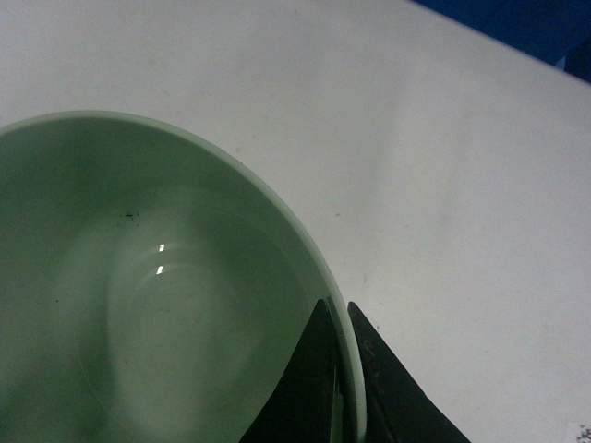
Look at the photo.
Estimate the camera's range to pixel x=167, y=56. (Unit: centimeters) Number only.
20.1

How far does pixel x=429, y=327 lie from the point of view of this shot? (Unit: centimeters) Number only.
18.8

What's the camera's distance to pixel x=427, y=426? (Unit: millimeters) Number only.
62

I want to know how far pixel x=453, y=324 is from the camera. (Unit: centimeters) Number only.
19.1

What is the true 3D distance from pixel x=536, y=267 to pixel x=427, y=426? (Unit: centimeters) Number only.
18.6

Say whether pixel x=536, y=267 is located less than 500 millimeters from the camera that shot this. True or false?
True.

